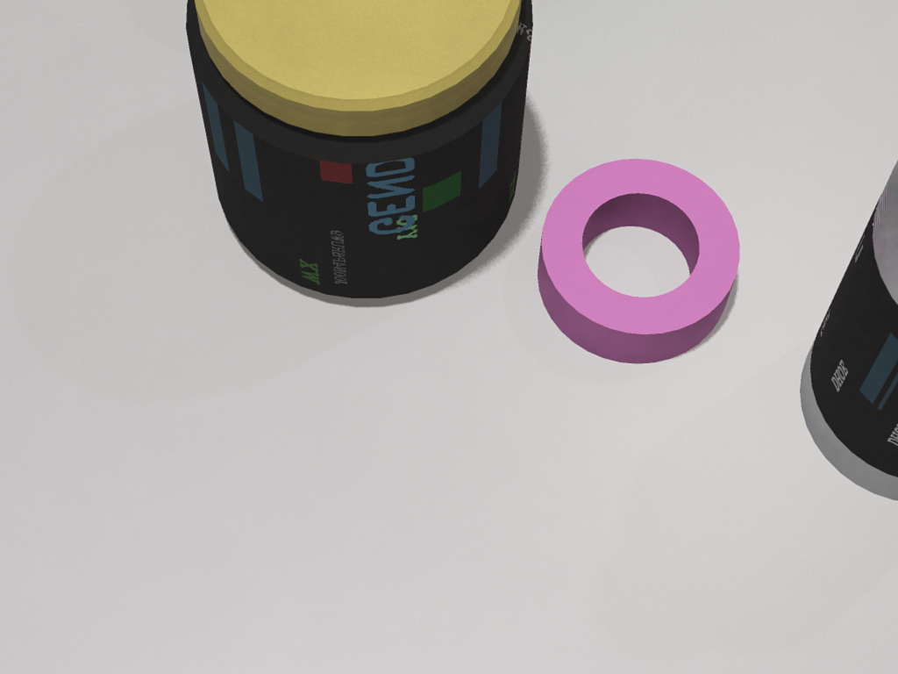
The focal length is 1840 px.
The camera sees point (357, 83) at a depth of 42.8 cm.
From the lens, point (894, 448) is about 46.5 cm away.
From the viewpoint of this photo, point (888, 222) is 41.0 cm away.
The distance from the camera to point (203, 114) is 47.5 cm.
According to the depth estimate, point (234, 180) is 47.9 cm from the camera.
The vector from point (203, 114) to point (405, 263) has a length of 6.6 cm.
